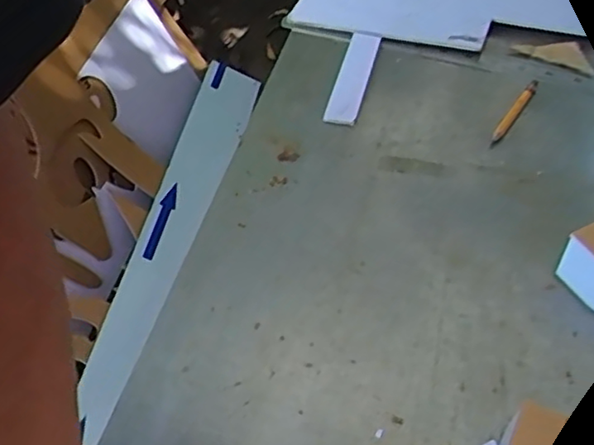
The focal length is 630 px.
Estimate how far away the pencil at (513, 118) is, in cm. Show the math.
Edges: (537, 81), (490, 145)
Real size across the view ≈ 6.9 cm
Size in the image = √((537 − 490)² + (145 − 81)²) = 79 px
Distance = focal length × real size ÷ size in the image = 630 × 6.9 ÷ 79 = 55.0 cm
